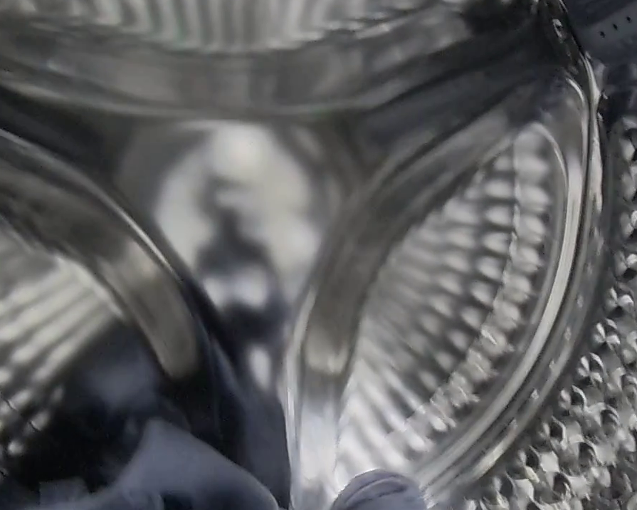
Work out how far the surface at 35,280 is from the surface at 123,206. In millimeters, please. 65 mm
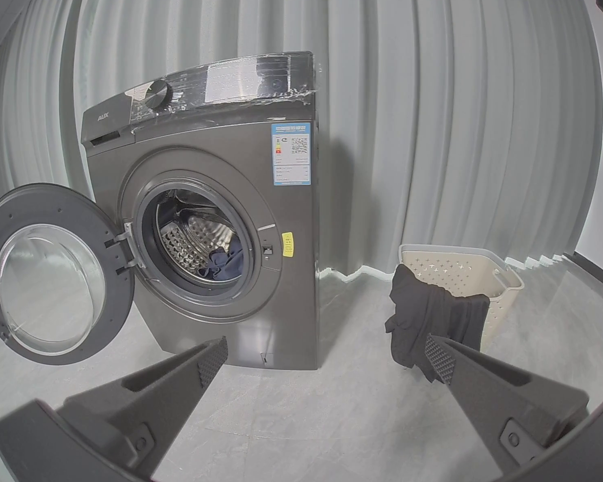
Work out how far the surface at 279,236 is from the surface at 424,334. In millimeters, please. 446 mm
